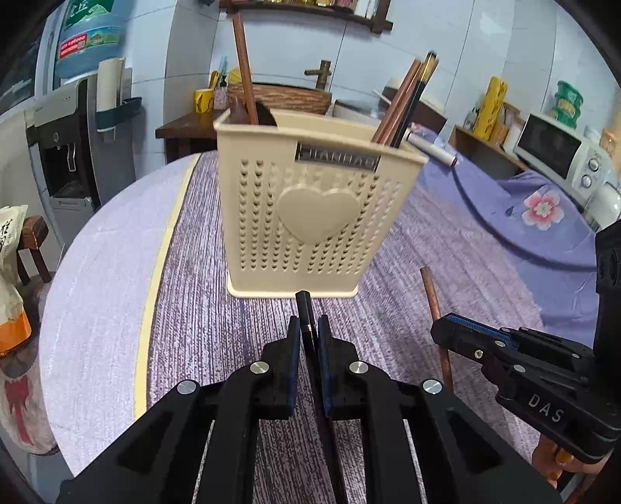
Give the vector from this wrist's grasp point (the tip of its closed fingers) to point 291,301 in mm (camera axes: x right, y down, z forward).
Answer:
(-18, 4, 96)

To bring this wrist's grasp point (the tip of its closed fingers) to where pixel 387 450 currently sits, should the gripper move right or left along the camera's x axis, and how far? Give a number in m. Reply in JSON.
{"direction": "right", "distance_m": 0.020}

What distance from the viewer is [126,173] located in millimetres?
692

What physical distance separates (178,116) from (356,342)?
3.281ft

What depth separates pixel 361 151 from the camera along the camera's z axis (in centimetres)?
13.2

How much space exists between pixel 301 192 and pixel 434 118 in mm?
980

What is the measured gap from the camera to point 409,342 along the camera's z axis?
0.704 ft

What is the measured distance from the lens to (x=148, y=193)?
30.5 cm

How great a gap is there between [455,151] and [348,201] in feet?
2.552

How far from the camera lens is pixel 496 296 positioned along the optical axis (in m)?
0.294

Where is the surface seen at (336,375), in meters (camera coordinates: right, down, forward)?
(0.009, 0.041, 0.078)

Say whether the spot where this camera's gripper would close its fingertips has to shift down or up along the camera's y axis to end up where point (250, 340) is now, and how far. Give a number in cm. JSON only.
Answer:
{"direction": "down", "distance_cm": 3.3}

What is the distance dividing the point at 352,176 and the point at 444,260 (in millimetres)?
263

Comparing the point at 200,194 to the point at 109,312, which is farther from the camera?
the point at 200,194

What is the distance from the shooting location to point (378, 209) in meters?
0.166

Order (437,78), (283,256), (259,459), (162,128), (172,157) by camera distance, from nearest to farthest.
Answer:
(259,459)
(283,256)
(162,128)
(172,157)
(437,78)

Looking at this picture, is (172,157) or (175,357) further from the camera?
(172,157)

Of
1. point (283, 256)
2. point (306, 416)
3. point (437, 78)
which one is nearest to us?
point (306, 416)

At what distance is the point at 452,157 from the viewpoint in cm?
60.1

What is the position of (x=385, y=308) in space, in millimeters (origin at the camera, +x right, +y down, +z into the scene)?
(81, 51, 242)

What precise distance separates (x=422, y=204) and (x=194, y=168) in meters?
0.462

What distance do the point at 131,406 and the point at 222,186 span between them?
7.13 inches

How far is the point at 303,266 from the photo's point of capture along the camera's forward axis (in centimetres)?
20.3

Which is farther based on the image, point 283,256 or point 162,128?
point 162,128

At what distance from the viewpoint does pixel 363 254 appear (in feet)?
0.675

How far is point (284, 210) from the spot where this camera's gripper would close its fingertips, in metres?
0.074

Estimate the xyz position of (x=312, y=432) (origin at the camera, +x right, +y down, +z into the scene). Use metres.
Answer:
(0.002, 0.126, 0.143)
